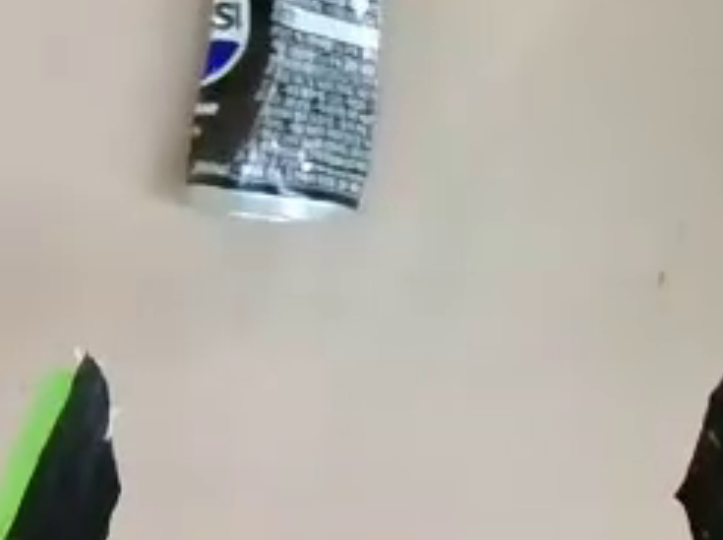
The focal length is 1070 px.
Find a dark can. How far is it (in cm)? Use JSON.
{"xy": [299, 30], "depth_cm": 31.4}
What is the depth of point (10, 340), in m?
0.328
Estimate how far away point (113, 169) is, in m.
0.341
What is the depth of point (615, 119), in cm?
41.1
